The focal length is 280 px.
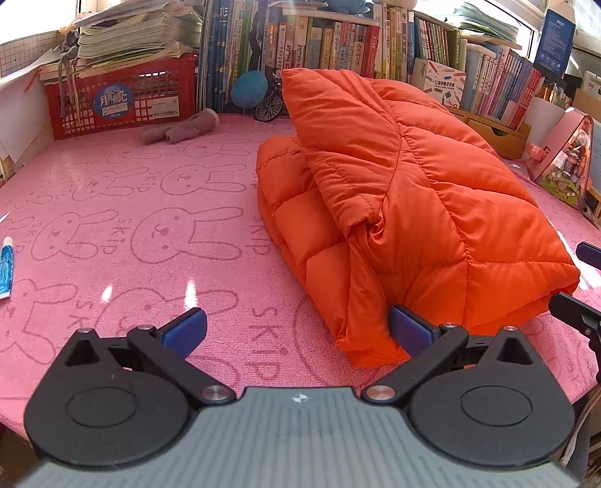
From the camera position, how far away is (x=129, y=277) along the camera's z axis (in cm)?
18.9

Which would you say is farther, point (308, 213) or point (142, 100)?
point (142, 100)

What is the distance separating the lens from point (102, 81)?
1.312ft

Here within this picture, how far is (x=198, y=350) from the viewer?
155 millimetres

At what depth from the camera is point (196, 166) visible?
1.104 ft

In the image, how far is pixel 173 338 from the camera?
0.323ft

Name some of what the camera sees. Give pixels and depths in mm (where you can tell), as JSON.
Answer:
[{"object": "pink bunny-print tablecloth", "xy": [132, 233], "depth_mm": 228}, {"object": "folded orange puffer jacket", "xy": [406, 210], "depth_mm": 130}, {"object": "blue tube", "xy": [5, 270]}, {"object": "small toy bicycle", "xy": [268, 105], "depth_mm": 504}, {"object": "red plastic crate", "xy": [124, 101], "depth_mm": 443}, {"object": "grey rolled cloth", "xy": [180, 129], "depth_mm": 404}]

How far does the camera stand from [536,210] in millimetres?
152

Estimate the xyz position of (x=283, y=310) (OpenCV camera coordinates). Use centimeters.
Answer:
(-1.1, 4.6, 18.6)

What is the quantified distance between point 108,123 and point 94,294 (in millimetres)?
487

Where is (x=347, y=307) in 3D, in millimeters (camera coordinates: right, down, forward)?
(23, 31, 130)

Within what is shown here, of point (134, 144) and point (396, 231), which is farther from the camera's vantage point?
point (134, 144)

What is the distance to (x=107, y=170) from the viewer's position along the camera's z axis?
320mm

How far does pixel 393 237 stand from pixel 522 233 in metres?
0.098

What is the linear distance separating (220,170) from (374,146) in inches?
8.90

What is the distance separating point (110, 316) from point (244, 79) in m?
0.474

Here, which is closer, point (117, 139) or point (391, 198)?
point (391, 198)

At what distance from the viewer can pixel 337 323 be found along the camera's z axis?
0.138 metres
